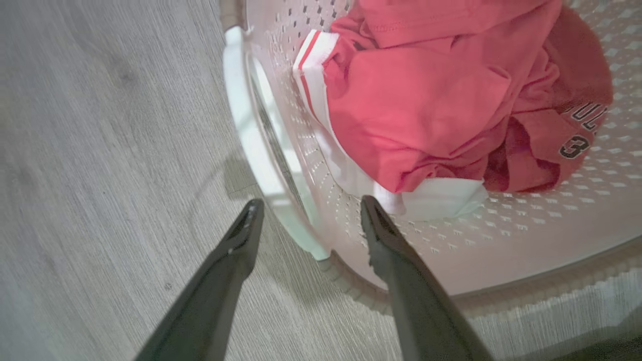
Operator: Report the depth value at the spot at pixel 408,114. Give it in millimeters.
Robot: Roughly 185 mm.
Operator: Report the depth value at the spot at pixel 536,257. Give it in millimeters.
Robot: Roughly 124 mm.
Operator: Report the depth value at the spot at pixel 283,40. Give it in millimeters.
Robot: Roughly 159 mm.
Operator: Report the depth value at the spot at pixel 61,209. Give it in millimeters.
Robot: Roughly 299 mm.
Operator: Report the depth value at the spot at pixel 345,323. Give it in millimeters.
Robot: Roughly 298 mm.
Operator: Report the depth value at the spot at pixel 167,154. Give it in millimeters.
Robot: Roughly 281 mm.
